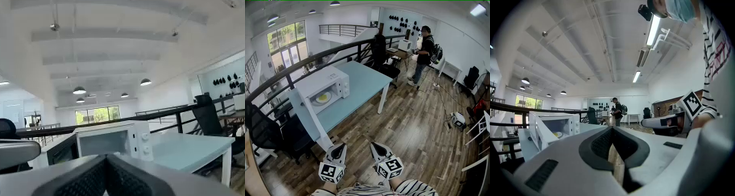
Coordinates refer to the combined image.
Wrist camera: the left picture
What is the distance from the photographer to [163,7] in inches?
113.93

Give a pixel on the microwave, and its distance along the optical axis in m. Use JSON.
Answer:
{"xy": [108, 142], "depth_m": 0.924}

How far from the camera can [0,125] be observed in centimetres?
67.2

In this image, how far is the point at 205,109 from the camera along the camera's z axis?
170.2 centimetres

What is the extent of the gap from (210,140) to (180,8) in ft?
12.27

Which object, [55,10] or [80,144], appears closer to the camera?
[80,144]

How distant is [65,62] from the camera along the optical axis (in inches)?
165.32

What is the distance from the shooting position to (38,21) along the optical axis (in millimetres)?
2324

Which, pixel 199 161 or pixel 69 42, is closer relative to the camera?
pixel 199 161

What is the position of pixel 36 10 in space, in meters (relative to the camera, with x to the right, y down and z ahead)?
(-1.926, -2.026, 1.990)

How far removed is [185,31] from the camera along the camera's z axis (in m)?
4.14

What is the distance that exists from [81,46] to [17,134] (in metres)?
3.73

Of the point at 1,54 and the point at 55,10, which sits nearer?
the point at 1,54

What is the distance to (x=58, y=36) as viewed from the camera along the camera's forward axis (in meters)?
3.04

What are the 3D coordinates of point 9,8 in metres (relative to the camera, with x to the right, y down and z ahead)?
(-2.365, -1.935, 1.543)

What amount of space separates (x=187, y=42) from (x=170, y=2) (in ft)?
7.57

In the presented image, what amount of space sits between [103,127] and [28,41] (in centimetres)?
378.7

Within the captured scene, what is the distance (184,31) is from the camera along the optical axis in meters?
4.10
